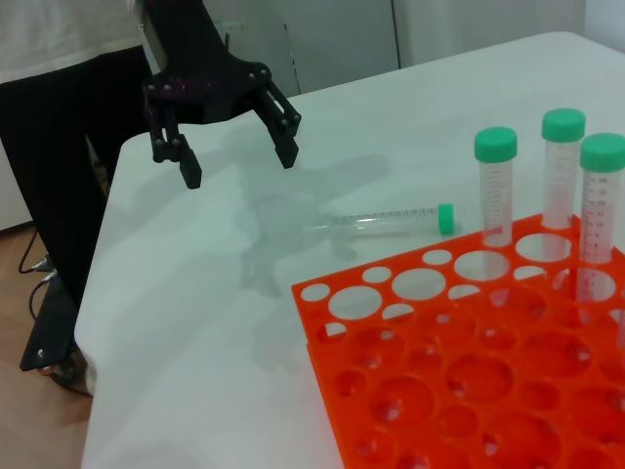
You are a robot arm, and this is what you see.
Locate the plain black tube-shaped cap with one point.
The camera can't see the plain black tube-shaped cap from here.
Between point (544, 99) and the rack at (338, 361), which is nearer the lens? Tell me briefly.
The rack at (338, 361) is closest.
